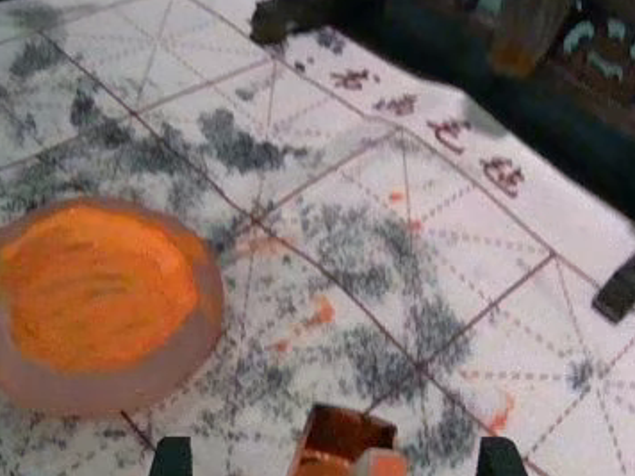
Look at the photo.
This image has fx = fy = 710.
Find the real distance, not the image one, between the orange-stained box at pixel (321, 475) and pixel (115, 412). Give it in millimetres. Just the number.
85
Give the 3D distance separating pixel (461, 346) and pixel (625, 416). Give it in millimetres. Just the number.
66
Work out which of pixel (625, 416) and the orange-stained box at pixel (321, 475) is closer to the camera.
orange-stained box at pixel (321, 475)
Is pixel (115, 412) nearer the camera than pixel (138, 72) is? Reply YES or NO.
YES
How much more distant than pixel (343, 398) is pixel (329, 40)? Give it in millimetres. Just the number.
174
